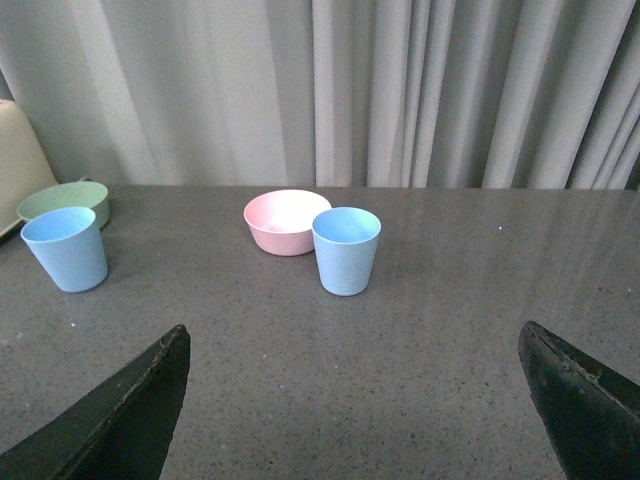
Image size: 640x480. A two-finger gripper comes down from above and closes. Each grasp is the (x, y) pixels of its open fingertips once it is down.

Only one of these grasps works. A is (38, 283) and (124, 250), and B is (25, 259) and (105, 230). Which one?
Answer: B

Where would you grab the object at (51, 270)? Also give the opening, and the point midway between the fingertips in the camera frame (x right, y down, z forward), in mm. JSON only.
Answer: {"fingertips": [[24, 259], [108, 232]], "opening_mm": 90, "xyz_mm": [-299, 1, 470]}

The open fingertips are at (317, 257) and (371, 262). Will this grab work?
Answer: No

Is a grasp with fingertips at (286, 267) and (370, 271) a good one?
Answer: No

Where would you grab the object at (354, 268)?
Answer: [[304, 256], [385, 263]]

